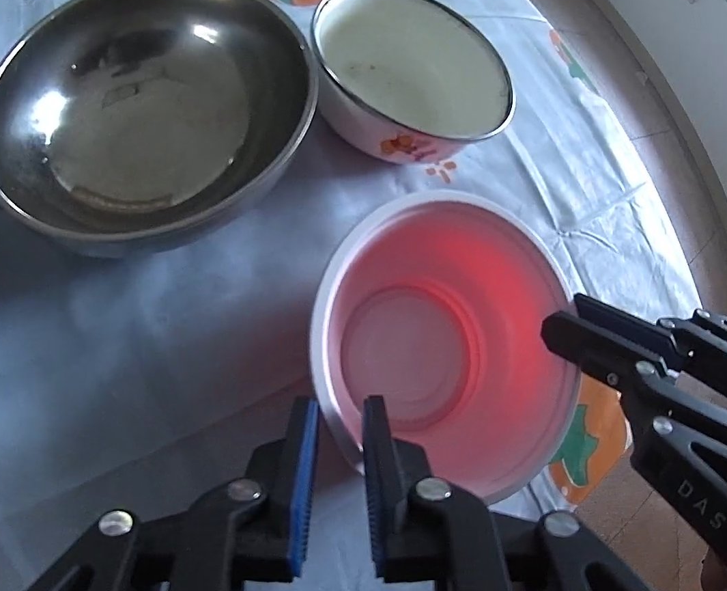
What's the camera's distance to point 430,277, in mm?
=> 181mm
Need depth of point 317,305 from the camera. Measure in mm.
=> 128mm
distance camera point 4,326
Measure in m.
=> 0.129m
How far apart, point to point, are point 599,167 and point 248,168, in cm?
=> 27.3cm
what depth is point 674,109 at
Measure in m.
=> 2.126m
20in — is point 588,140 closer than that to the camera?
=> Yep
